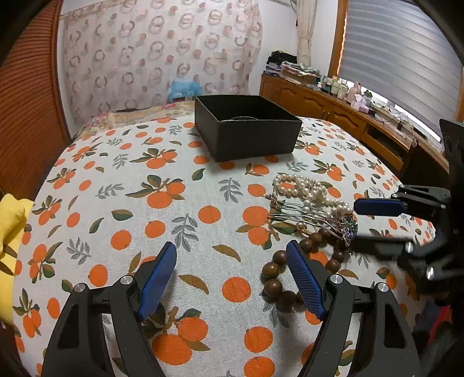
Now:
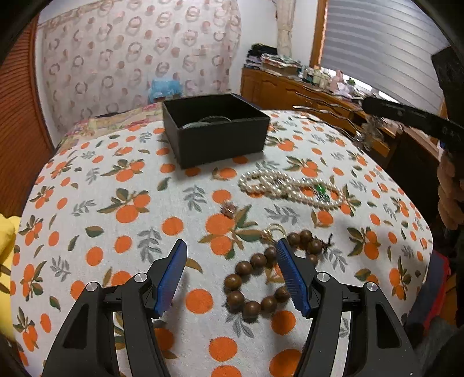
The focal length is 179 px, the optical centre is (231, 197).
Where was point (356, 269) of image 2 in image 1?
[378, 267]
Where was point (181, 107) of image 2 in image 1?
[214, 103]
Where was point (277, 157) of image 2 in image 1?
[305, 159]
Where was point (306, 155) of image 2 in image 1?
[330, 160]
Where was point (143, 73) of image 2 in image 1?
[163, 73]
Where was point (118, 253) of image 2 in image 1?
[149, 238]
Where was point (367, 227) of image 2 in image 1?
[386, 230]
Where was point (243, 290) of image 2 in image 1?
[280, 279]
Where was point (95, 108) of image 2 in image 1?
[113, 103]
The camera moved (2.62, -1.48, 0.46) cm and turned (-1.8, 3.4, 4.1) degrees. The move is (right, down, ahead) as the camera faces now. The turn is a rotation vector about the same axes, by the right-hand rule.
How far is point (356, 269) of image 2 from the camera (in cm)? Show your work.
In image 1: (378, 267)
Lens distortion: too large to triangulate
Depth ≈ 14.2 cm
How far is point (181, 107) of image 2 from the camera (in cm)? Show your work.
In image 1: (214, 103)
Lens distortion: too large to triangulate
Depth ≈ 26.8 cm
